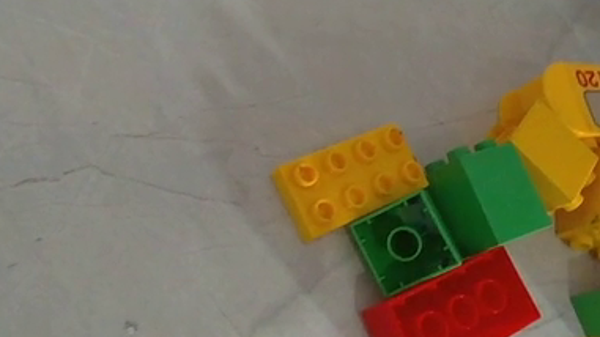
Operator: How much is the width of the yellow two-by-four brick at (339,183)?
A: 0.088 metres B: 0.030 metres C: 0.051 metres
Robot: B: 0.030 metres
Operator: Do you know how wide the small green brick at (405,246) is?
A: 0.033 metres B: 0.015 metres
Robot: A: 0.033 metres
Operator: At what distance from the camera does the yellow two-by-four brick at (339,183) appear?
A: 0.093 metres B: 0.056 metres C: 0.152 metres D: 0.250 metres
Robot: D: 0.250 metres
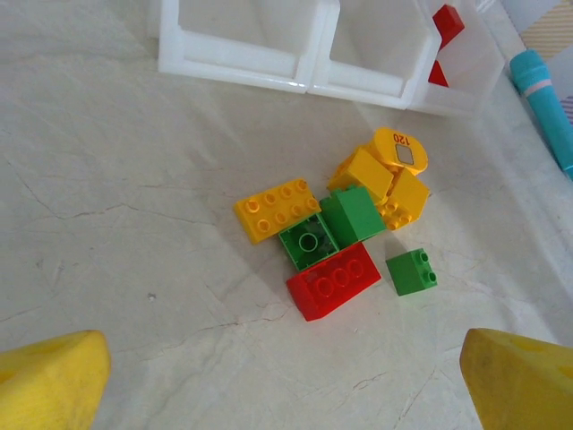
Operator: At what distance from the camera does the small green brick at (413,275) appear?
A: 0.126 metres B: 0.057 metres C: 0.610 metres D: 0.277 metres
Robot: D: 0.277 metres
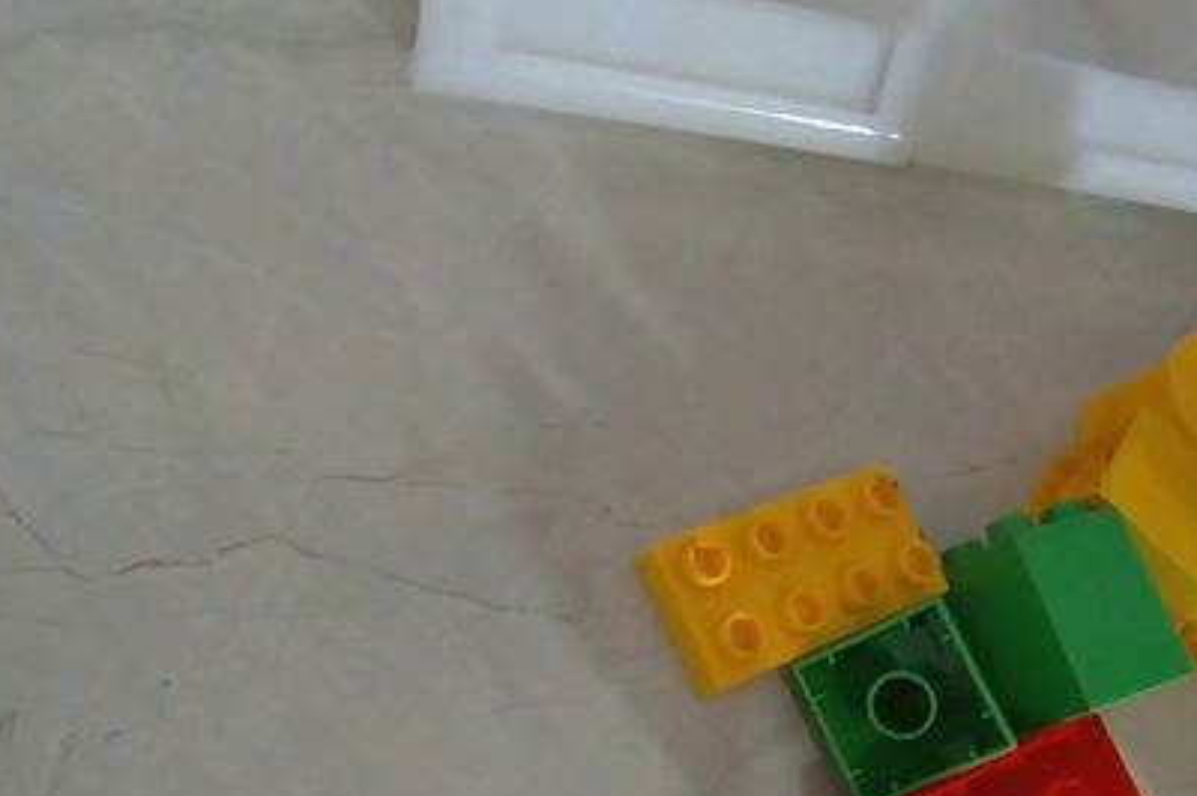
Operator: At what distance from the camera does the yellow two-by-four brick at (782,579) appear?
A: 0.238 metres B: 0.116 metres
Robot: A: 0.238 metres
